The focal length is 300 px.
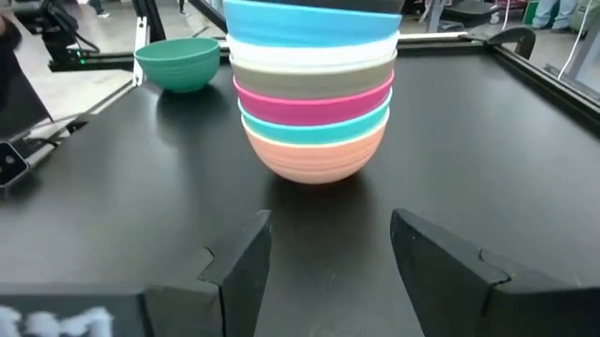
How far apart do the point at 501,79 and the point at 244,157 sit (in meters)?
0.442

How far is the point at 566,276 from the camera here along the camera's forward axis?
0.726 ft

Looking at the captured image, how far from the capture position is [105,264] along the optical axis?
255 millimetres

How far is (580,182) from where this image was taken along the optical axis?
298mm

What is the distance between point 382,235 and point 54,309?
25.2 cm

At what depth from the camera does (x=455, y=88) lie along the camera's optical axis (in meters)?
0.481

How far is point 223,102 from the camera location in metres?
0.495

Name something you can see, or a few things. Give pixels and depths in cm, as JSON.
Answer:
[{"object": "single green bowl", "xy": [178, 61], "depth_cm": 47.1}]

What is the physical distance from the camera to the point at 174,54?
1.843ft

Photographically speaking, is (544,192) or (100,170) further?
(100,170)

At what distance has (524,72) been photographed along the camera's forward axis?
508mm

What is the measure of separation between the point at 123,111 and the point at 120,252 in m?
0.310

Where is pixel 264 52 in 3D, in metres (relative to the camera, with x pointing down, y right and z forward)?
(-0.080, -0.024, 0.208)

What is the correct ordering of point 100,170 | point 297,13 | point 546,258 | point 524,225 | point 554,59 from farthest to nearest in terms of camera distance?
point 554,59, point 100,170, point 524,225, point 546,258, point 297,13

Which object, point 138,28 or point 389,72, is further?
point 138,28

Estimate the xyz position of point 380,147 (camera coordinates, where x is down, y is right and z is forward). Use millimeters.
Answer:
(-26, 96, 366)

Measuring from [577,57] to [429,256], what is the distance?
2.760 meters

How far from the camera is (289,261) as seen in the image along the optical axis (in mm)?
248
